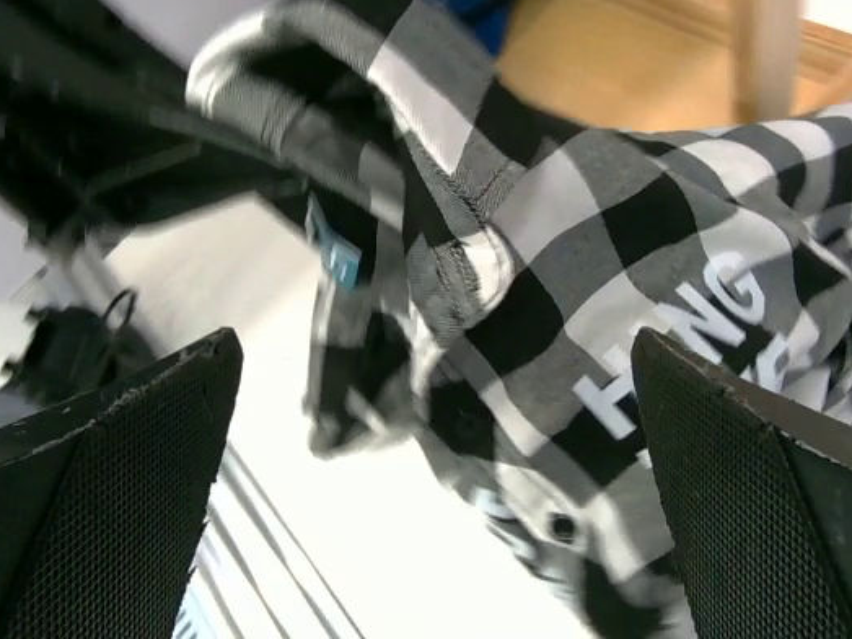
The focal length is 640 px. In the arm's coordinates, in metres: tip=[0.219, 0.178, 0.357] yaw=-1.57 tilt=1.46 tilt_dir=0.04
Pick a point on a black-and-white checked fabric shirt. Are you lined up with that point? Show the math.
Black-and-white checked fabric shirt: pixel (429, 178)
Going straight down, the gripper lands at: (621, 552)
Gap right in the image ≈ 0.001 m
Gap up in the image ≈ 0.043 m
Image right, in the arm's axes = (cos(yaw), sin(yaw)) = (cos(-1.57), sin(-1.57)) = (0.001, -1.000)
Image up, in the arm's axes = (-sin(yaw), cos(yaw)) = (1.000, 0.001)
Move = gap right × image right + gap up × image up = 0.001 × (0.001, -1.000) + 0.043 × (1.000, 0.001) = (0.043, -0.001) m
Goal = tip + move = (0.219, 0.178) + (0.043, -0.001) = (0.262, 0.177) m
Distance to move = √(0.043² + (-0.001)²) = 0.043 m
Lined up (within 0.02 m)? 0.043 ≥ 0.02, so no
